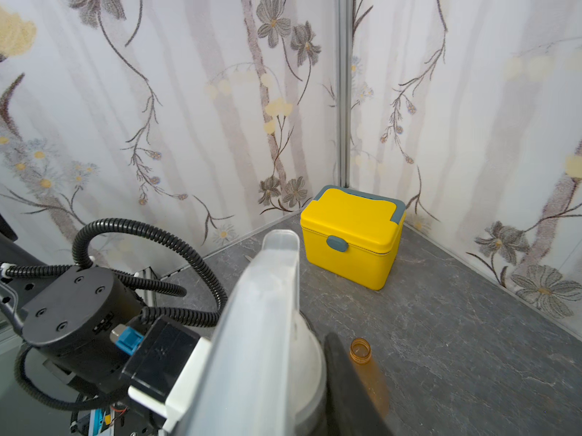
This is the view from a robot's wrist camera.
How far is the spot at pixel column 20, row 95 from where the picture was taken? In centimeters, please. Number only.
45

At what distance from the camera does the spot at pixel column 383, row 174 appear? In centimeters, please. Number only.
78

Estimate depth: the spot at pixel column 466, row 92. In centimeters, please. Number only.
51

